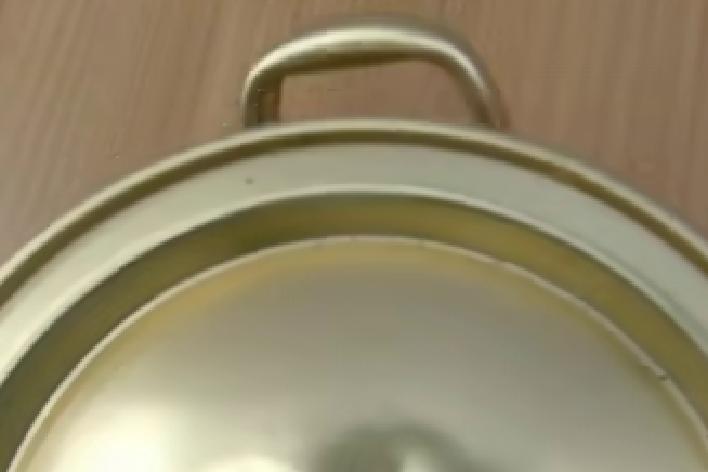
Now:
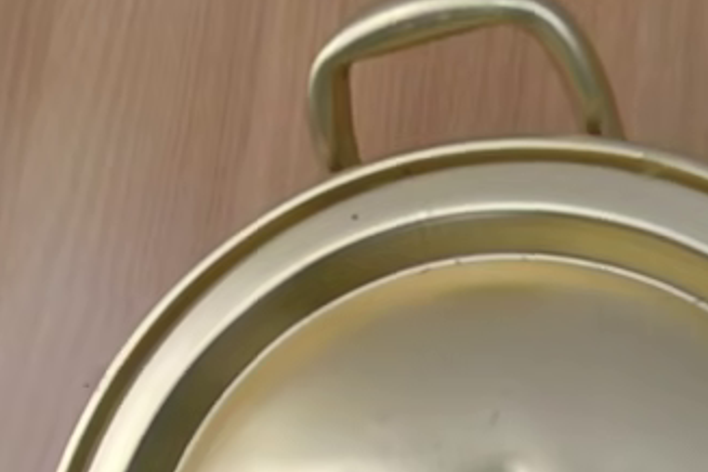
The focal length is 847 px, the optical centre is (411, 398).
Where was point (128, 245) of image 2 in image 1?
hidden
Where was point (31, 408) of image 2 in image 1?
out of view
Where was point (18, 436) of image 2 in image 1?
out of view
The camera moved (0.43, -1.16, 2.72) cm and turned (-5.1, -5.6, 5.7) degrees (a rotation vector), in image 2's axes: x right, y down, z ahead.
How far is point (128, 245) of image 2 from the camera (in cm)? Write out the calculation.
Match in image 1: hidden, so can't triangulate
Depth ≈ 23.9 cm
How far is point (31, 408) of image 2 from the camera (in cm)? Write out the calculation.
Match in image 1: out of view, so can't triangulate
Depth ≈ 24.2 cm
